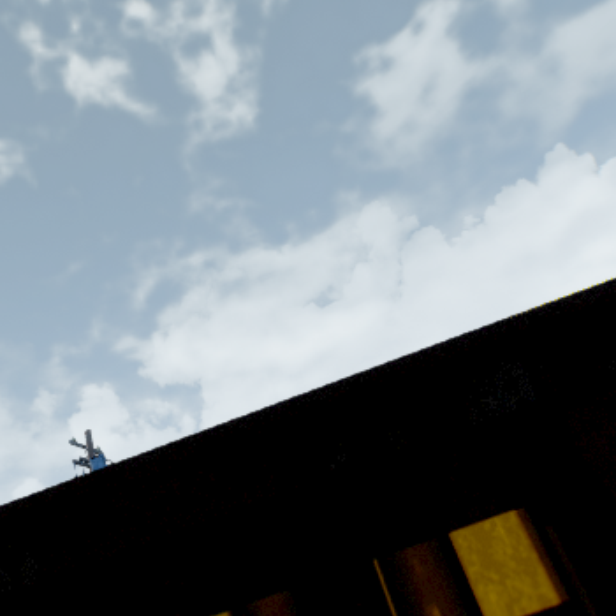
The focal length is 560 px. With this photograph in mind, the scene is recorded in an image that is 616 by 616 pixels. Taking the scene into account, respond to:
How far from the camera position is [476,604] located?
106 cm

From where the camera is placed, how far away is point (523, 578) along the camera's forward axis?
41.8 inches

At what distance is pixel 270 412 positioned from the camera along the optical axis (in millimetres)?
1227

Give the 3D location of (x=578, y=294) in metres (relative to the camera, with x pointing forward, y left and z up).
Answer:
(1.24, -0.56, 0.03)

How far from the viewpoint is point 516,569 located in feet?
3.50

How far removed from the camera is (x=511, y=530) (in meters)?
1.09

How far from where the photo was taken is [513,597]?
1.05 m

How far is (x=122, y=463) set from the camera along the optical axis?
1226 millimetres

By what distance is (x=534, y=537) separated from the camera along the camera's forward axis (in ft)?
3.55

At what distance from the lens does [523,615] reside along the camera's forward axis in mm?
1039
